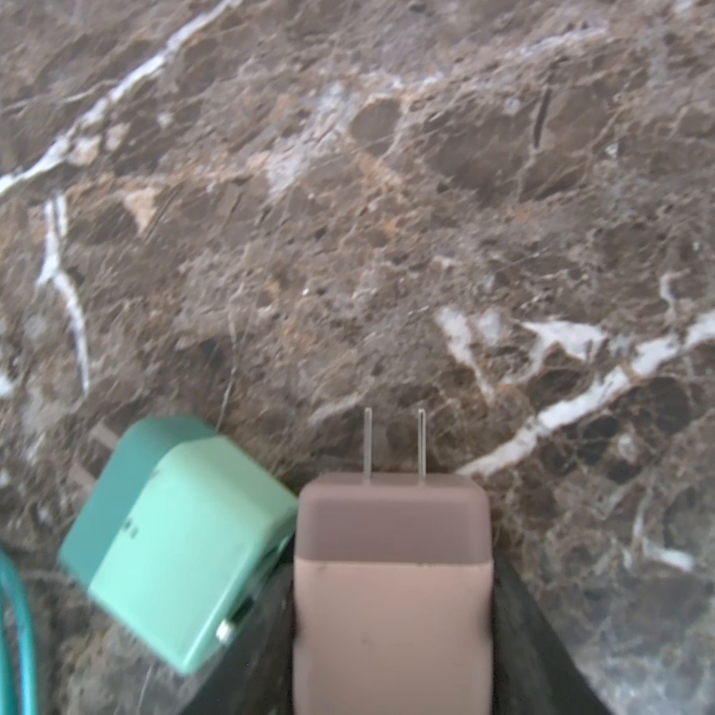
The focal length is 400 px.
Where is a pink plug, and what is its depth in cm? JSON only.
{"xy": [392, 588], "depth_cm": 7.9}
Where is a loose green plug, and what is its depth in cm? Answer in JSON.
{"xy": [182, 538], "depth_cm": 9.5}
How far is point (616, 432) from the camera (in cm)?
10.2
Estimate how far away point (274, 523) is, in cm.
9.5
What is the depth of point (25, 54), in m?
0.158
